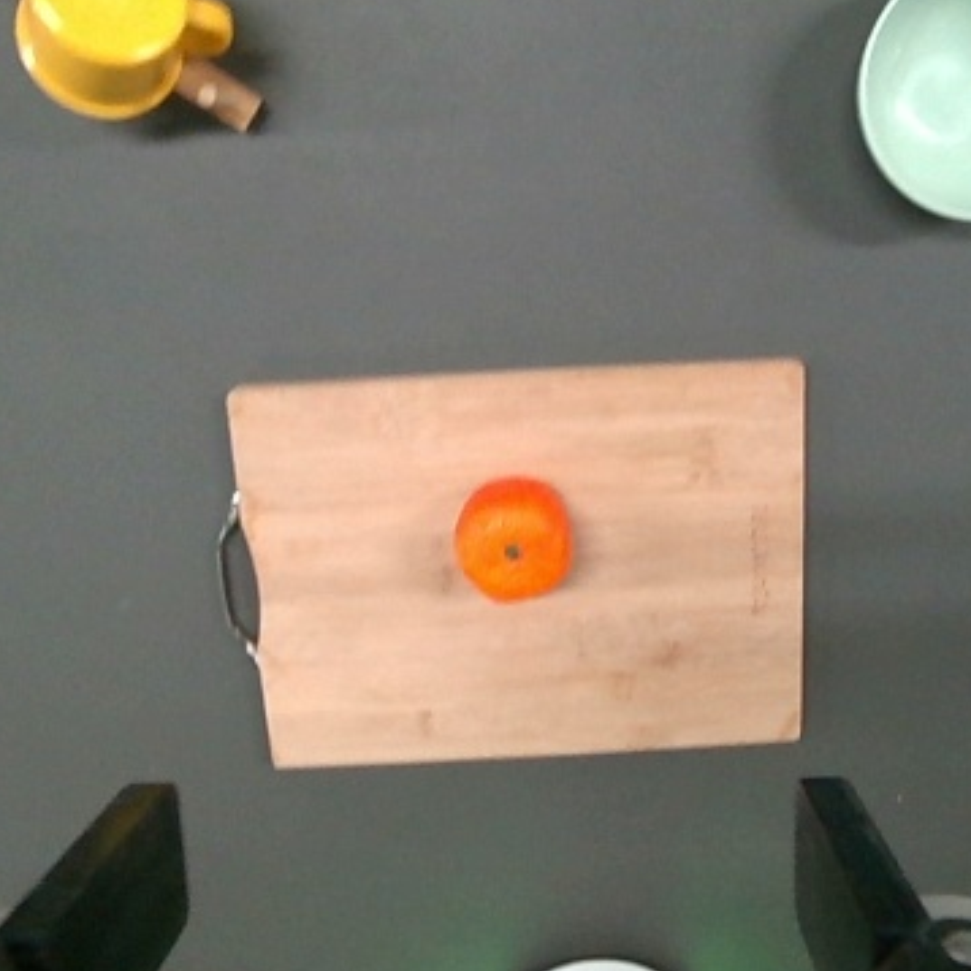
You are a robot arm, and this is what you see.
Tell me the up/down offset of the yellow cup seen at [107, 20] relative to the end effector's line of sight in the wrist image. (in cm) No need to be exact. It's 23 cm up.
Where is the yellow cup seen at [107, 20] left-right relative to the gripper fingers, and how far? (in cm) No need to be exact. Just about 19 cm to the left.
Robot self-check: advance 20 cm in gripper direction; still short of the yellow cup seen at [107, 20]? Yes
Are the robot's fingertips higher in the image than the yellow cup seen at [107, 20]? No.
